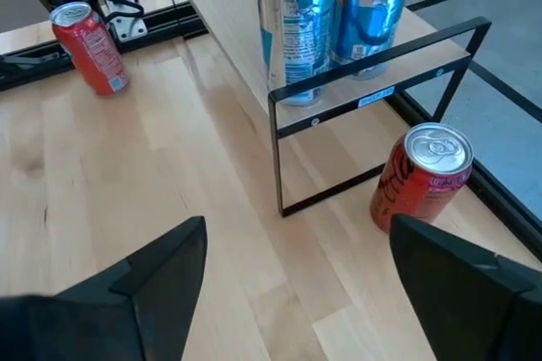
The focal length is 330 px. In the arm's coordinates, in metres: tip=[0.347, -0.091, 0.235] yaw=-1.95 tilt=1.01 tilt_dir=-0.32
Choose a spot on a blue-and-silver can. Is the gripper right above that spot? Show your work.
Blue-and-silver can: at (366, 18)
Going straight down, the gripper lands at: (298, 355)
Gap right in the image: about 0.062 m
Gap up in the image: about 0.191 m
Image right, in the arm's axes = (cos(yaw), sin(yaw)) = (cos(-1.95), sin(-1.95)) = (-0.370, -0.929)
Image up, in the arm's axes = (-sin(yaw), cos(yaw)) = (0.929, -0.370)
Move = gap right * image right + gap up * image up = 0.062 * (-0.370, -0.929) + 0.191 * (0.929, -0.370) = (0.154, -0.128) m
Target = tip + move = (0.347, -0.091) + (0.154, -0.128) = (0.501, -0.219) m
Length of the move = sqrt(0.154^2 + (-0.128)^2) = 0.200 m
Lined up (within 0.02 m)? 0.200 >= 0.02, so no
